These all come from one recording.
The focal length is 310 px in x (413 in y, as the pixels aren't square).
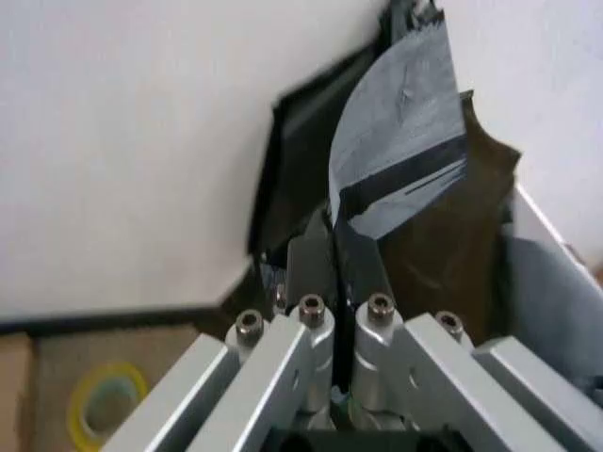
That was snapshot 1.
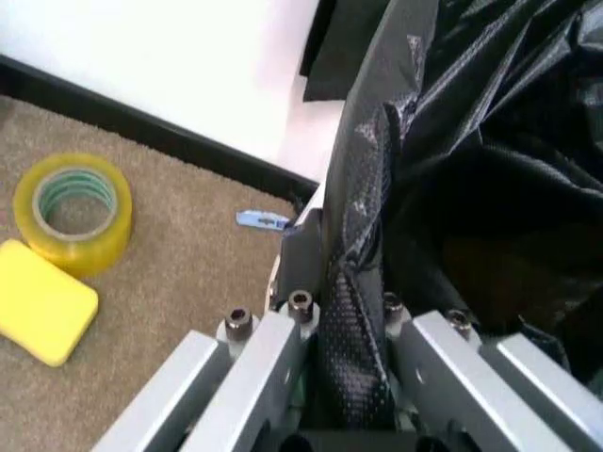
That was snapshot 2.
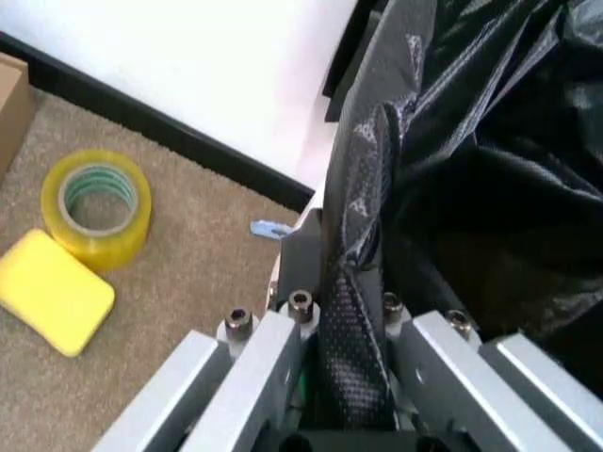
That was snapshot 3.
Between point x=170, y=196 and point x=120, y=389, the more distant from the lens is point x=170, y=196.
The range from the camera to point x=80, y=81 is 44.5 cm.
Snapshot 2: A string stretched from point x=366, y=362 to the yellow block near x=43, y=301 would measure 40.2 cm.
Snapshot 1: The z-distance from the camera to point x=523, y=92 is 60.4 cm.
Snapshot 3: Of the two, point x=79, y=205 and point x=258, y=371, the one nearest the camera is point x=258, y=371.
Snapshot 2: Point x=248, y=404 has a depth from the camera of 6.4 cm.
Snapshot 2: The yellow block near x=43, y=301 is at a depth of 33.8 cm.
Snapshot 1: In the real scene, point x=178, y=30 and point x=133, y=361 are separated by 51.8 cm, point to point.
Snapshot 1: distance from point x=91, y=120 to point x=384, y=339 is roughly 44.6 cm
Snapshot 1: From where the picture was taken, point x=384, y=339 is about 8.5 cm away.
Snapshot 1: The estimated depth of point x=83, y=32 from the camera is 33.5 cm.
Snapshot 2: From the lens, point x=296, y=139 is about 51.2 cm away.
